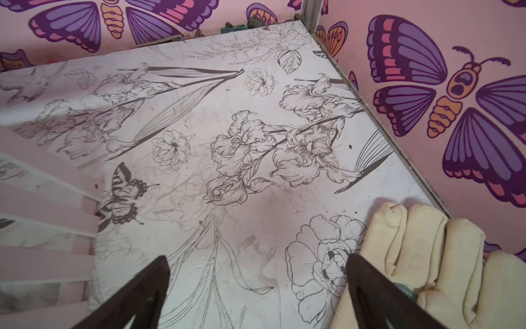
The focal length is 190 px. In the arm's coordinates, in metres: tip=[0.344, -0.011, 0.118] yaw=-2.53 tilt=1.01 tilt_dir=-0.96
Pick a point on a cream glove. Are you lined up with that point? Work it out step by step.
Cream glove: pixel (427, 256)
Spot straight below the gripper: (259, 275)
Error right in the picture ≈ 0.165 m
Error up in the picture ≈ 0.015 m
Picture right, in the arm's axes = (cos(yaw), sin(yaw)) = (cos(-2.53), sin(-2.53)) = (-0.819, -0.574)
Picture up, in the arm's axes = (-sin(yaw), cos(yaw)) = (0.574, -0.819)
Move = error right × picture right + error up × picture up = 0.165 × (-0.819, -0.574) + 0.015 × (0.574, -0.819) = (-0.127, -0.107) m
Goal = tip + move = (0.344, -0.011) + (-0.127, -0.107) = (0.217, -0.118) m
Length of the move = √((-0.127)² + (-0.107)²) = 0.166 m
Lined up (within 0.02 m)? 0.166 ≥ 0.02, so no
